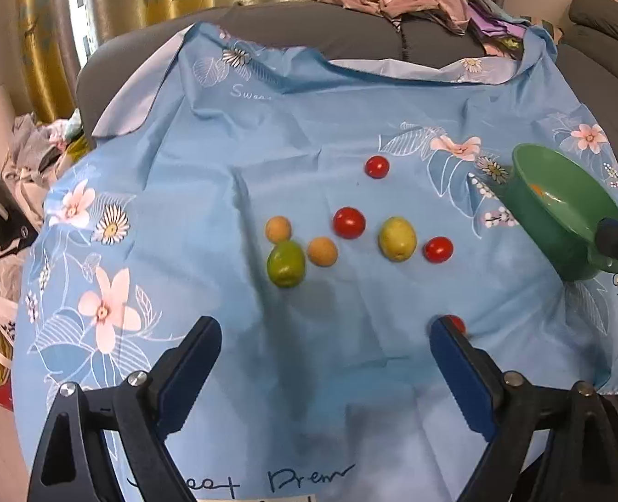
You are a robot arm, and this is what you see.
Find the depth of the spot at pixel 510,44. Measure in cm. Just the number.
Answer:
46.0
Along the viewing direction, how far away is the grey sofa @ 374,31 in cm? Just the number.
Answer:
49.1
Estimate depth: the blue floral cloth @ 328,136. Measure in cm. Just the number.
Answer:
36.8
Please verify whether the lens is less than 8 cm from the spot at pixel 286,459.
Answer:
no
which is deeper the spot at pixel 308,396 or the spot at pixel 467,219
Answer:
spot at pixel 467,219
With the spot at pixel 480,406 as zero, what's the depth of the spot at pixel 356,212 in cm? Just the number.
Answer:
20.7
